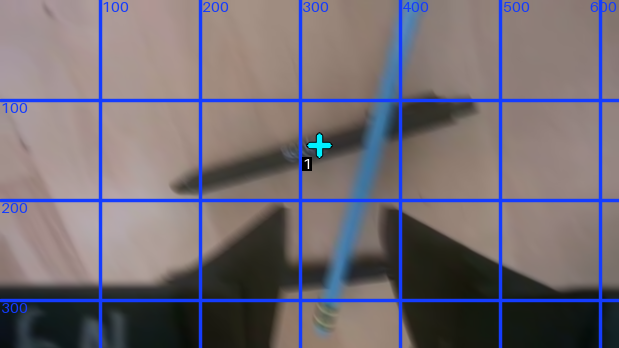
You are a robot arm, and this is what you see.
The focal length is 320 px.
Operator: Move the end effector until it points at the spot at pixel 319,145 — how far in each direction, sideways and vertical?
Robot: Move 0.5 cm to the left and 1.7 cm up.
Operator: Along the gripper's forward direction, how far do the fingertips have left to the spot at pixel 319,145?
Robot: Around 4.1 cm forward.
